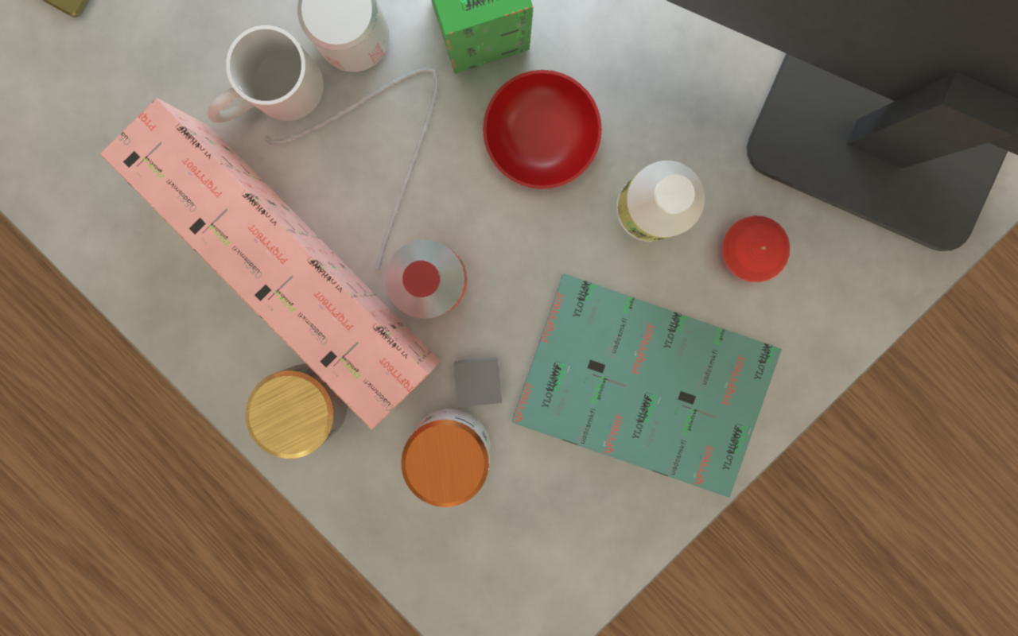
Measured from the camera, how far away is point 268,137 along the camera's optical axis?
122.9cm

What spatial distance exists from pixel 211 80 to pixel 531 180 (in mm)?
308

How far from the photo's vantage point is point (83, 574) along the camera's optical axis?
6.630 feet

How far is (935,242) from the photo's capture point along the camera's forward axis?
4.019ft

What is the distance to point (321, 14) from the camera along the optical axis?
1.108 m

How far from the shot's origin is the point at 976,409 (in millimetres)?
2016

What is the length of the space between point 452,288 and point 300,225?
157 mm

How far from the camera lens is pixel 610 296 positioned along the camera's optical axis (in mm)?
1220

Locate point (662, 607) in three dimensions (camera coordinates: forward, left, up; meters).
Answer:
(2.022, -0.231, -0.435)

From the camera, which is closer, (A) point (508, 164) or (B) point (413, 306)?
(B) point (413, 306)

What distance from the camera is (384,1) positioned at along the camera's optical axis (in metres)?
1.230

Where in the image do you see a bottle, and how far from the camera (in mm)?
(425, 279), 1087 mm

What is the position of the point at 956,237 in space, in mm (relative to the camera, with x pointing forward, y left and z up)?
(1225, -406, 73)

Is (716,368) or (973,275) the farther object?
(973,275)

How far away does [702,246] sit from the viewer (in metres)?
1.235

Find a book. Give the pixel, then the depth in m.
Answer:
[646, 385], 1.222 m

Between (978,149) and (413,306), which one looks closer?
(413,306)

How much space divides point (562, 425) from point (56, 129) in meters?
0.536

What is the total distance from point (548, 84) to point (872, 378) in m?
0.993
